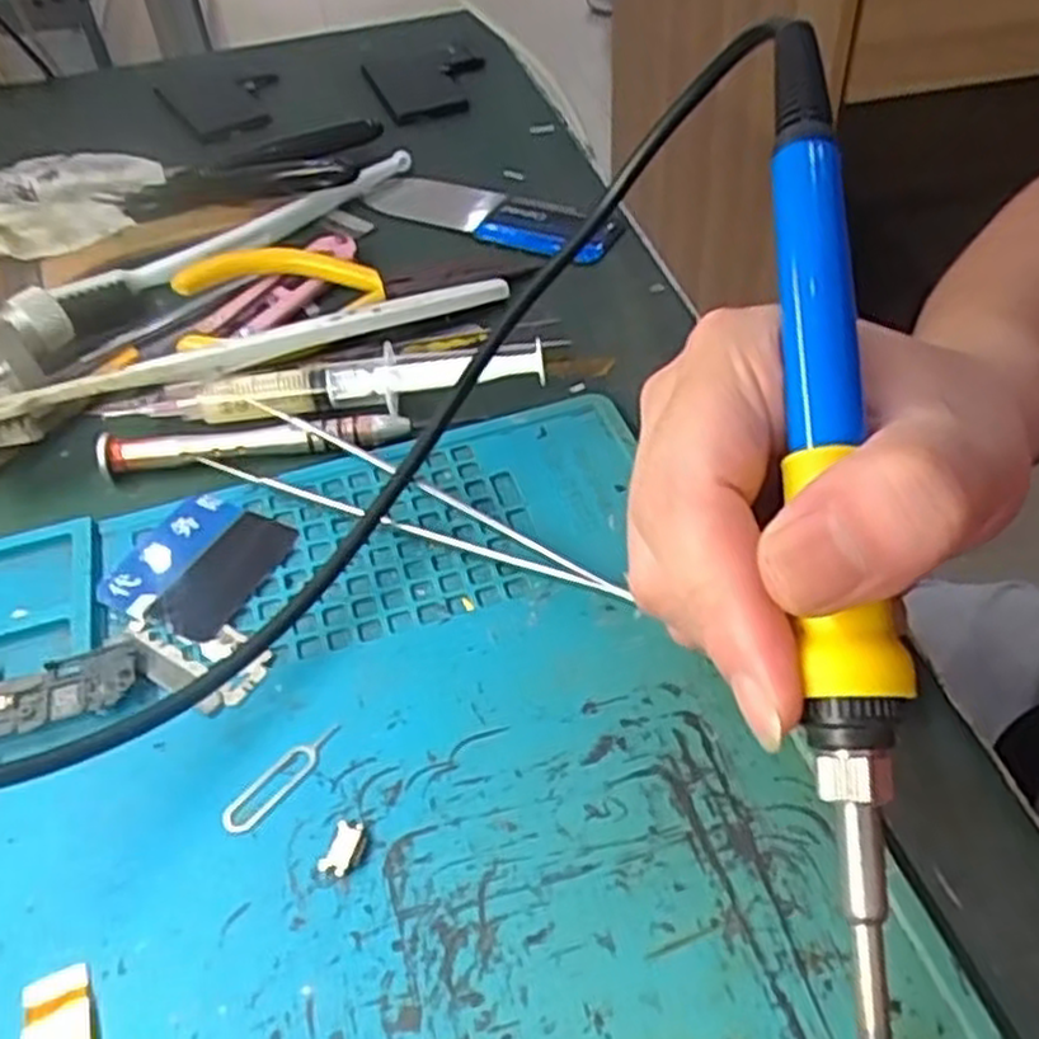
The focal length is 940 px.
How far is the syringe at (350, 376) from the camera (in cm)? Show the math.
Opposite edges: (102, 407), (546, 370)
True size across the line of sight ≈ 14.4 cm
Size in the image = √((546 - 102)² + (407 - 370)²) = 446 px
Depth = focal length × true size / size in the image = 940 × 14.4 / 446 = 30.3 cm
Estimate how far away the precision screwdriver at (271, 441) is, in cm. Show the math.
Opposite edges: (96, 457), (411, 431)
True size across the line of sight ≈ 9.7 cm
Size in the image = √((411 - 96)² + (457 - 431)²) = 316 px
Depth = focal length × true size / size in the image = 940 × 9.7 / 316 = 28.9 cm
